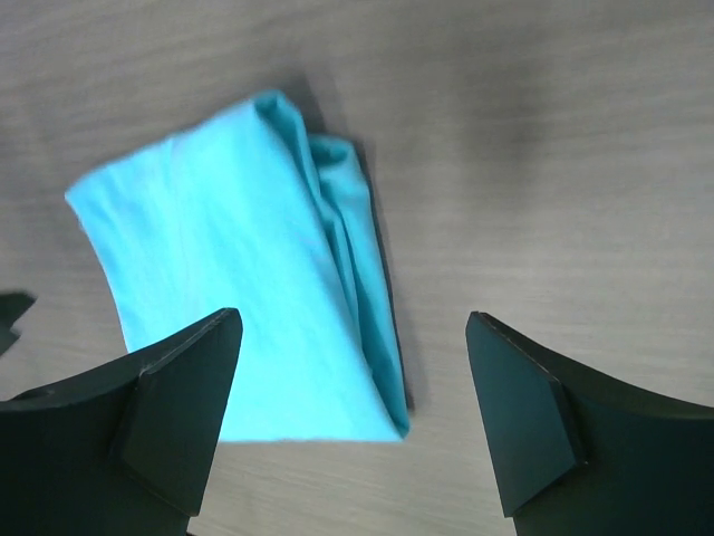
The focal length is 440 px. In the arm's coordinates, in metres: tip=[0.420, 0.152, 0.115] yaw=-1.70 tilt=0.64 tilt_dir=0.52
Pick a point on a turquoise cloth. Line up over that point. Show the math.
Turquoise cloth: pixel (243, 211)
Going straight down, the gripper lands at: (429, 239)
Gap right in the picture ≈ -0.096 m
Gap up in the picture ≈ 0.012 m
Picture right, in the arm's axes = (cos(yaw), sin(yaw)) = (cos(-1.70), sin(-1.70)) = (-0.129, -0.992)
Picture up, in the arm's axes = (-sin(yaw), cos(yaw)) = (0.992, -0.129)
Move = gap right * picture right + gap up * picture up = -0.096 * (-0.129, -0.992) + 0.012 * (0.992, -0.129) = (0.024, 0.094) m
Goal = tip + move = (0.420, 0.152) + (0.024, 0.094) = (0.444, 0.246) m
Distance to move = sqrt(0.024^2 + 0.094^2) = 0.097 m
Already lined up (within 0.02 m)? 0.097 >= 0.02, so no
